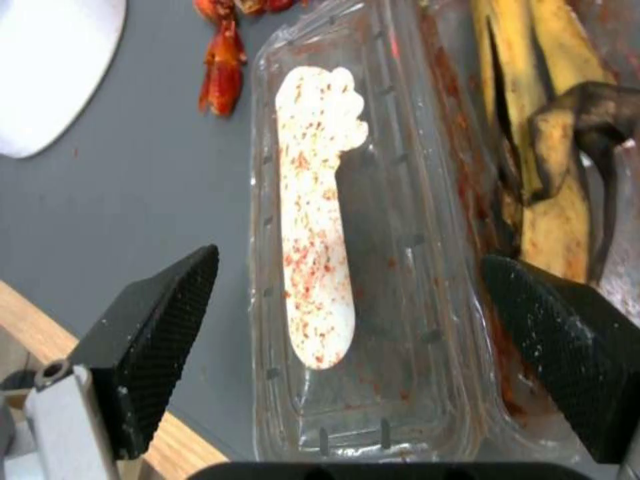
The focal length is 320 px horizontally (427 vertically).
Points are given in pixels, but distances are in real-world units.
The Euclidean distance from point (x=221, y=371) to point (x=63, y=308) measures 15.7 centimeters.
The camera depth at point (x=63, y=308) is 24.7 centimeters.
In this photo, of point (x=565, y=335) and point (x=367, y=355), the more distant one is point (x=367, y=355).
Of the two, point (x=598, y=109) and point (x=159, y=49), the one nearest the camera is point (x=598, y=109).
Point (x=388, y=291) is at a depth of 16.0 centimeters.
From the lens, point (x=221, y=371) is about 18.2 centimeters away.
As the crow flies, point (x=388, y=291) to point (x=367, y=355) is 2.6 centimeters.
